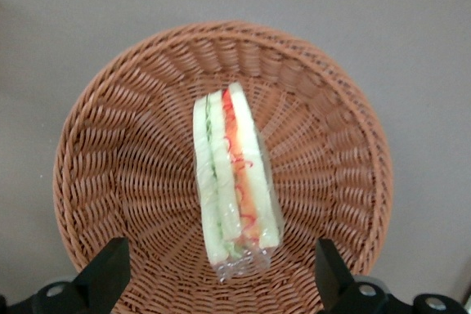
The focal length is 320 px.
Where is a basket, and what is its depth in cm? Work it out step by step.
Pixel: (108, 154)
Opposite edges: (53, 177), (392, 177)
Apparent span = 392 - 53 = 339 px
Physical span: about 29.1 cm
Distance from the camera = focal length * physical span / apparent span = 320 * 29.1 / 339 = 27.5 cm
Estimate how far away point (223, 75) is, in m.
0.30
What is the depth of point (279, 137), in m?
0.30
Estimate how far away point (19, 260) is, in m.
0.33
